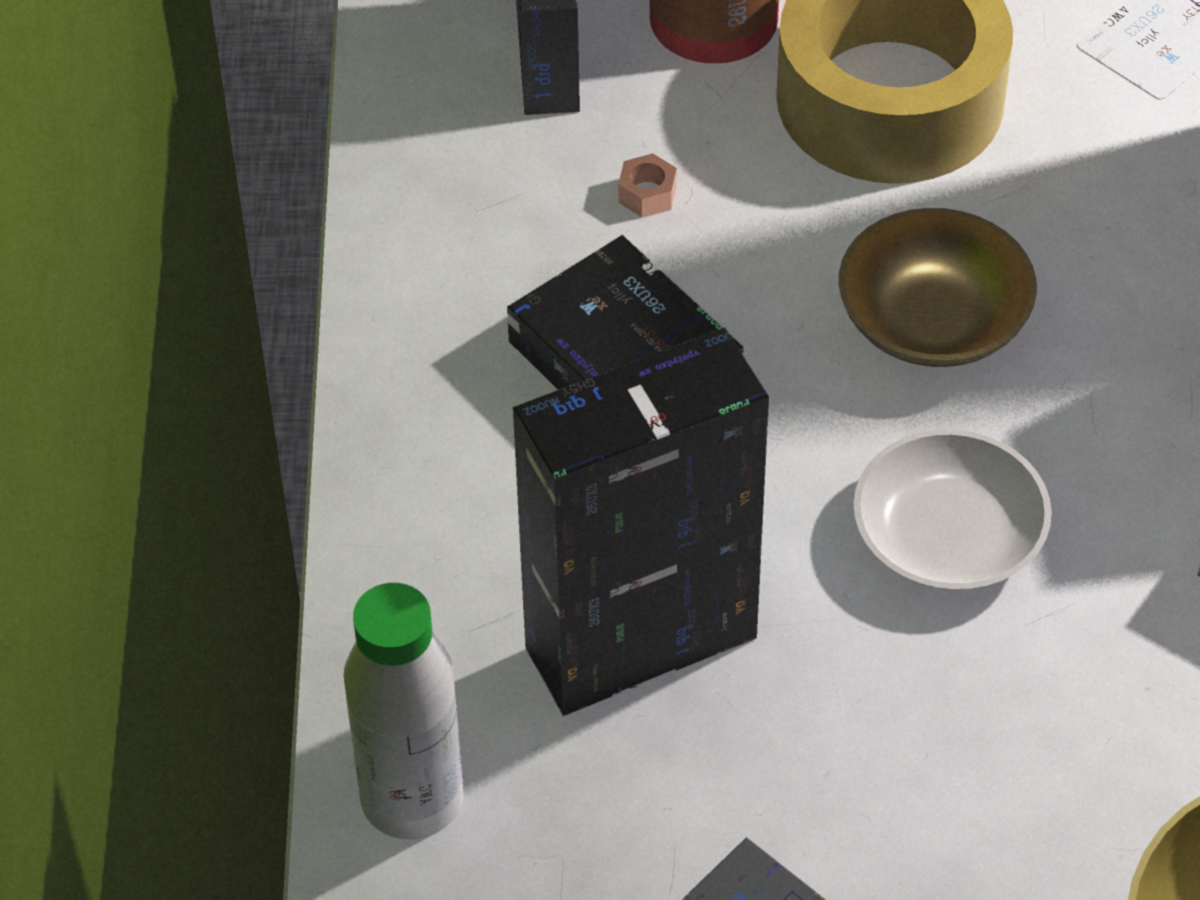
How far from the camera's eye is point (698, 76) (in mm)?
1597

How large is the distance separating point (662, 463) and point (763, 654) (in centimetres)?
16.0

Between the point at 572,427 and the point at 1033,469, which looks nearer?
the point at 572,427

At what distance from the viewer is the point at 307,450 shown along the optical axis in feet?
8.439

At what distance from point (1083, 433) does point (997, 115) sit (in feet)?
0.601

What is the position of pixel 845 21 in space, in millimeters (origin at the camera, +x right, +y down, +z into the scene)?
(120, -210, 1588)

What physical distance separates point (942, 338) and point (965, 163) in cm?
11.1

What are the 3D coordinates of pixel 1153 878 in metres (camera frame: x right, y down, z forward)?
(0.218, 0.169, 1.277)

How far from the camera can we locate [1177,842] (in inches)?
50.51

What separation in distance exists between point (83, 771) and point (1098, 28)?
24.88 inches

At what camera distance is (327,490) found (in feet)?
4.747

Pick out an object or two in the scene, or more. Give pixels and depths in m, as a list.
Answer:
- nut (647,173): 1.550 m

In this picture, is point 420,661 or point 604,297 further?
point 604,297

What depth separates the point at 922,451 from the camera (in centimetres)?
144.2

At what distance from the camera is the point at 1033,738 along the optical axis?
1.365 meters

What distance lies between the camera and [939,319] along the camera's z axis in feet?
4.912

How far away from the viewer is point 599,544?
1.286 m

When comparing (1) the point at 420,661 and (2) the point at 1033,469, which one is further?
(2) the point at 1033,469
